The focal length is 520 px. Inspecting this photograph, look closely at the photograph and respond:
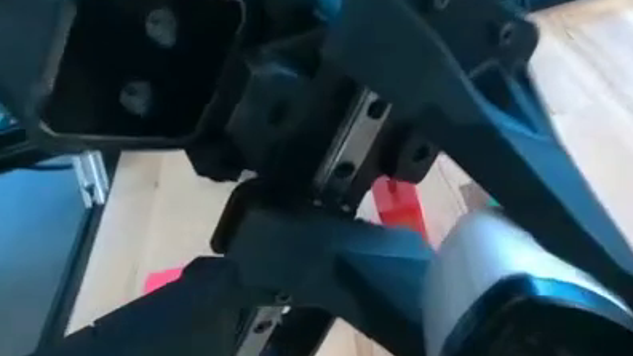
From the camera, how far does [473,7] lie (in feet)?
0.38

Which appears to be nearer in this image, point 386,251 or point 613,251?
point 613,251

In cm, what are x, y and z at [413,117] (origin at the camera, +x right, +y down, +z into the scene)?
(2.0, -1.3, 10.6)

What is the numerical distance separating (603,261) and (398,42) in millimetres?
58

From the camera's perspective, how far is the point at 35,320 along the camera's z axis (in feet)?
1.41

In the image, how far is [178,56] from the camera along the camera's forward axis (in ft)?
0.42

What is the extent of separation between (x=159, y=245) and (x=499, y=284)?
0.41 metres

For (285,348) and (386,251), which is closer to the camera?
(386,251)

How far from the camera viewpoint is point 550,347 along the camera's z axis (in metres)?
0.07

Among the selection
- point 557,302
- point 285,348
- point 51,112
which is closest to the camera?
point 557,302

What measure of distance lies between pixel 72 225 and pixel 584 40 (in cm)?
51.9

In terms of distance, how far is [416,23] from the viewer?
10.4cm

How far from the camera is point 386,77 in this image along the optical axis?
0.11 m

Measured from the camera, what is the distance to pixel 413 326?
4.08 inches

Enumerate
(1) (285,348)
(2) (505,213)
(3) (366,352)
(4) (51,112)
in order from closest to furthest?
1. (2) (505,213)
2. (4) (51,112)
3. (1) (285,348)
4. (3) (366,352)

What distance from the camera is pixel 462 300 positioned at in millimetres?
76

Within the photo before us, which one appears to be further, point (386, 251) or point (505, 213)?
point (386, 251)

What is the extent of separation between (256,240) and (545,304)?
0.08 m

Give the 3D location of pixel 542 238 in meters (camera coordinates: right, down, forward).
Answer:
(0.040, 0.011, 0.086)

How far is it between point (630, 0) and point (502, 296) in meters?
0.56

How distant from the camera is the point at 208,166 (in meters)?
0.15

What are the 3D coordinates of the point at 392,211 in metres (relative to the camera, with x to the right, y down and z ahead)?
(0.049, 0.021, 0.324)
